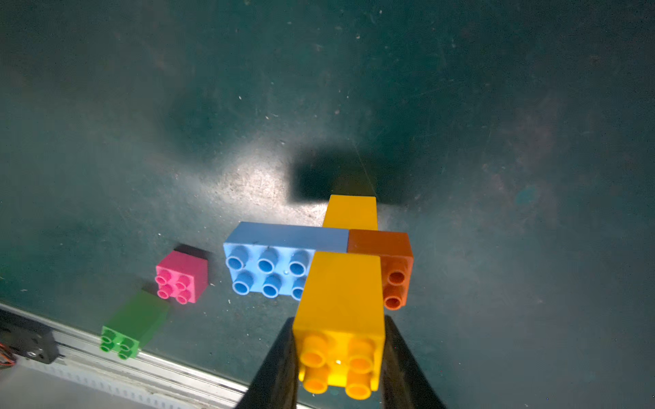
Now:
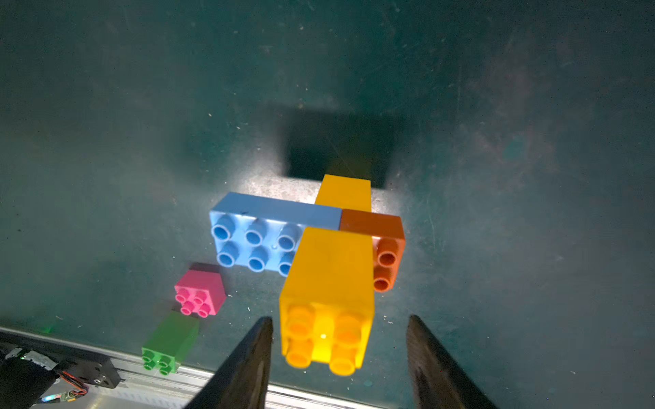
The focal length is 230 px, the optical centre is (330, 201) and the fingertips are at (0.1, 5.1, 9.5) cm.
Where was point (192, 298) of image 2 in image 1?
[173, 282]
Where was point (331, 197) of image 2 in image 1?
[338, 217]
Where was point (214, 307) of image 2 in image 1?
[195, 295]
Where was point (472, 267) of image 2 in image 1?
[461, 296]
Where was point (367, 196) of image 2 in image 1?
[373, 214]
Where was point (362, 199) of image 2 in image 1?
[368, 217]
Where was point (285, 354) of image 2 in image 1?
[302, 381]
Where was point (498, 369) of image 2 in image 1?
[461, 393]
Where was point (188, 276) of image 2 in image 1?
[171, 257]
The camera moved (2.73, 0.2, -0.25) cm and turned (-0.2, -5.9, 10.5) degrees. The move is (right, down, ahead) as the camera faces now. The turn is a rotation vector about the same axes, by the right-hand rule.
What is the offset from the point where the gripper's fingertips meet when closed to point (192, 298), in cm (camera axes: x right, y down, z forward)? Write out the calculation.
Match in image 1: (173, 282)
Lens distortion: small
Corrected for the turn = (173, 282) rotated by (0.2, 5.9, -10.5) degrees = (221, 300)
Disparity in x = 221 - 192 = 29 px
Pixels from centre = 221 - 330 = -109 px
Depth = (focal length × move right - pixels from centre × move ahead) / disparity = (230 × 2.73 - (-109) × (-0.25)) / 29 = (627.9 - 27.25) / 29 = 600.65 / 29 = 20.7 cm
Right of the camera ≈ -12.5 cm
Down from the camera ≈ 8.2 cm
Offset = (right, down, depth) - fingertips = (-12.5, 8.2, 20.7) - (0.1, 5.1, 9.5) = (-12.6, 3.1, 11.2) cm
If I closed now, would that point be between the fingertips? no
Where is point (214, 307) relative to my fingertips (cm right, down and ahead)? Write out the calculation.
Match in image 1: (195, 295)
Lens distortion: small
Corrected for the turn = (195, 295) rotated by (0.2, 5.9, -10.5) degrees = (243, 309)
Disparity in x = 243 - 214 = 29 px
Pixels from centre = 243 - 330 = -87 px
Depth = (focal length × move right - pixels from centre × move ahead) / disparity = (230 × 2.73 - (-87) × (-0.25)) / 29 = (627.9 - 21.75) / 29 = 606.15 / 29 = 20.9 cm
Right of the camera ≈ -10.6 cm
Down from the camera ≈ 9.0 cm
Offset = (right, down, depth) - fingertips = (-10.6, 9.0, 20.9) - (0.1, 5.1, 9.5) = (-10.7, 3.9, 11.4) cm
If I closed now, would that point be between the fingertips? no
